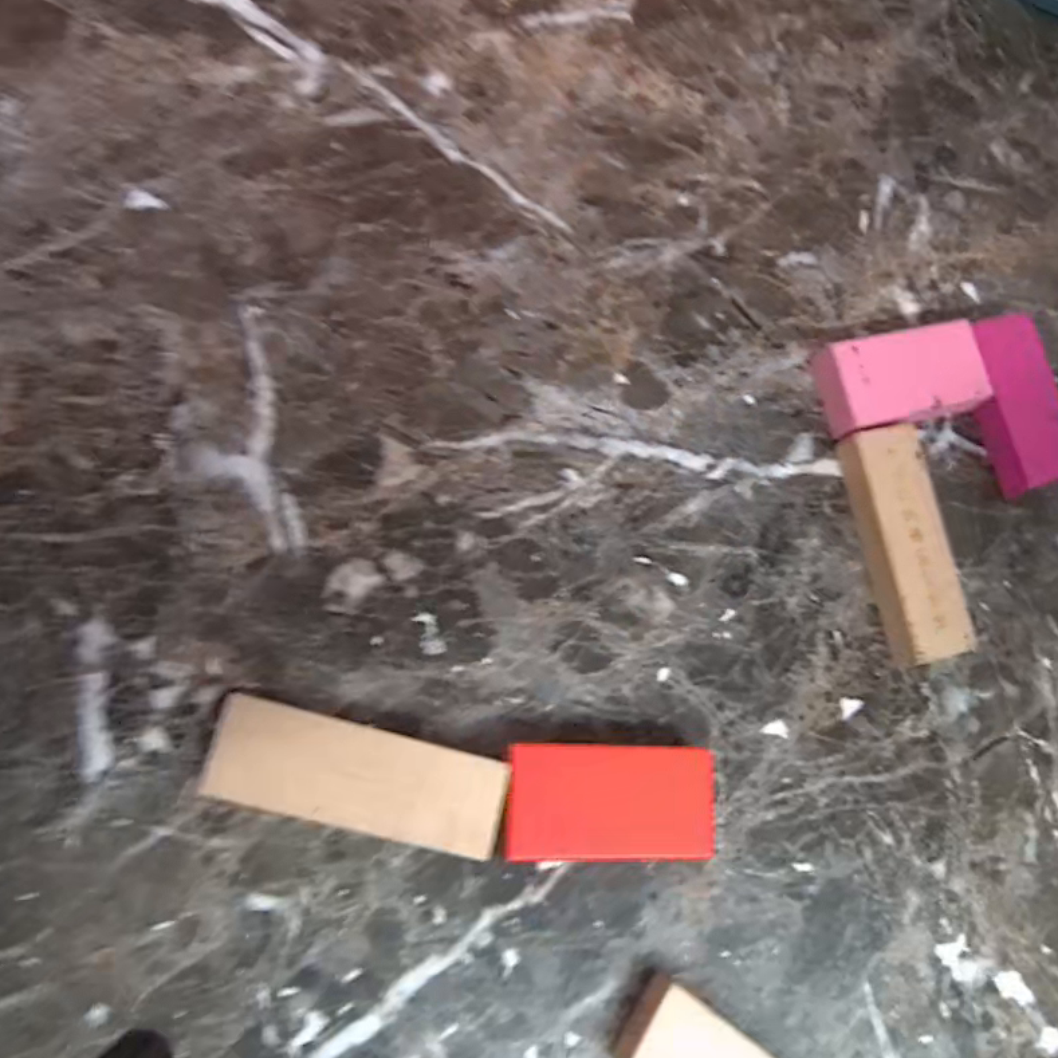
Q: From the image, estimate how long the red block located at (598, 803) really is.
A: ~60 millimeters
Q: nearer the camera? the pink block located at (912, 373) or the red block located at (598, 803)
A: the red block
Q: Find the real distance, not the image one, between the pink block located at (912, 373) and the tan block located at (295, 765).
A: ~233 millimeters
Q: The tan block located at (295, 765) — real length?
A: ~76 millimeters
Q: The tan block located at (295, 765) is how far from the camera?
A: ~232 millimeters
